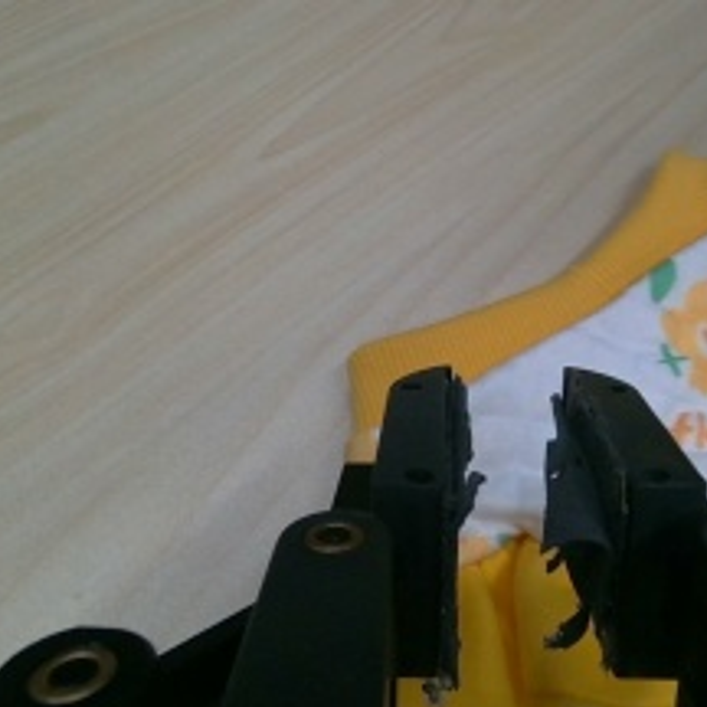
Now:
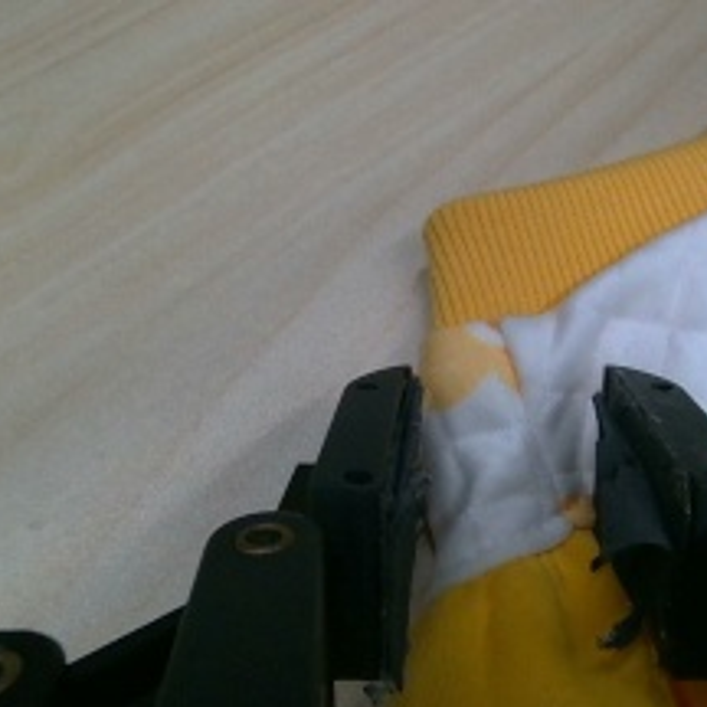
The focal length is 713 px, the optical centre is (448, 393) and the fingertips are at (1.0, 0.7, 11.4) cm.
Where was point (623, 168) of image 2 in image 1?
[492, 308]
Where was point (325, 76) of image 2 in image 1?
[280, 244]
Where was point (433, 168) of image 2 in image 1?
[360, 311]
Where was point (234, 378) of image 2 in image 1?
[217, 481]
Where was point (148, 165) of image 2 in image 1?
[150, 323]
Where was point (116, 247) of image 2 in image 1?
[128, 387]
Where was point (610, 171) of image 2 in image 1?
[483, 314]
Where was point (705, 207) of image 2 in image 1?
[543, 335]
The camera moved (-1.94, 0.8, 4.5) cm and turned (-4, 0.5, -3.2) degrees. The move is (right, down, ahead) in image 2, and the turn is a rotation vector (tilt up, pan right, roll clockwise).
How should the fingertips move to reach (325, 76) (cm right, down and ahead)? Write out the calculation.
Match in image 1: (280, 244)
Lens distortion: small
With the camera's turn undone = (280, 244) rotated by (4, -0.5, 3.2) degrees = (281, 181)
Disparity in y = 181 - 76 = 105 px
Pixels from centre = 181 - 393 = -212 px
Depth = (focal length * move down - pixels from centre * move ahead) / disparity = (713 * 0.8 - (-212) * 4.5) / 105 = (570.4 - (-954)) / 105 = 1524.4 / 105 = 14.5 cm
Right of the camera = (x - centre x) * depth / focal length = (325 - 448) * 14.5 / 713 = -2.5 cm
Down from the camera = (y - centre y) * depth / focal length = (76 - 393) * 14.5 / 713 = -6.4 cm
From the fingertips = (right, down, depth) - fingertips = (-2.5, -6.4, 14.5) - (1.0, 0.7, 11.4) = (-3.5, -7.1, 3.1) cm
Is that point where the fingertips would close? no
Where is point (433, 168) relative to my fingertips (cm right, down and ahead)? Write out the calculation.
Match in image 1: (360, 311)
Lens distortion: small
With the camera's turn undone = (360, 311) rotated by (4, -0.5, 3.2) degrees = (359, 255)
Disparity in y = 255 - 168 = 87 px
Pixels from centre = 255 - 393 = -138 px
Depth = (focal length * move down - pixels from centre * move ahead) / disparity = (713 * 0.8 - (-138) * 4.5) / 87 = (570.4 - (-621)) / 87 = 1191.4 / 87 = 13.7 cm
Right of the camera = (x - centre x) * depth / focal length = (433 - 448) * 13.7 / 713 = -0.3 cm
Down from the camera = (y - centre y) * depth / focal length = (168 - 393) * 13.7 / 713 = -4.3 cm
From the fingertips = (right, down, depth) - fingertips = (-0.3, -4.3, 13.7) - (1.0, 0.7, 11.4) = (-1.3, -5.0, 2.3) cm
Is that point where the fingertips would close? no
